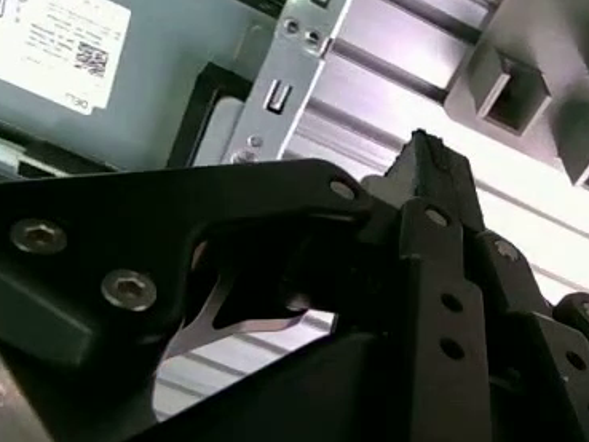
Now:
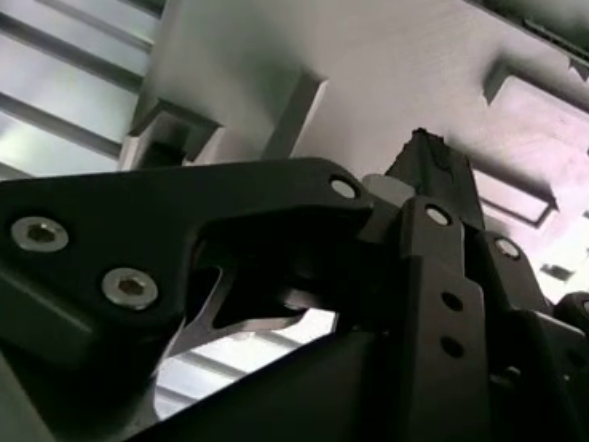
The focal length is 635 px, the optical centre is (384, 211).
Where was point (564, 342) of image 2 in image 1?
on the gripper
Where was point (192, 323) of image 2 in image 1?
on the gripper
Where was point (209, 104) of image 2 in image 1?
[538, 54]
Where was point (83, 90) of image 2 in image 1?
[426, 42]
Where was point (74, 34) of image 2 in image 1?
out of view
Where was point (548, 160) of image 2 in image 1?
out of view
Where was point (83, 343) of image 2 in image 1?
on the gripper
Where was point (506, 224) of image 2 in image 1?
out of view
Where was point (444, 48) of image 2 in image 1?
out of view
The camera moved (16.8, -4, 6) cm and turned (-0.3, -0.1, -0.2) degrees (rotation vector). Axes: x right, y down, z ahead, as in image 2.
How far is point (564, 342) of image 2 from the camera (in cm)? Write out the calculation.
Same point in image 1: it moves with the camera, so can't triangulate
Depth by eye ≈ 9.9 cm
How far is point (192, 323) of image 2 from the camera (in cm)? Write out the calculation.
Same point in image 1: it moves with the camera, so can't triangulate
Depth by eye ≈ 9.8 cm
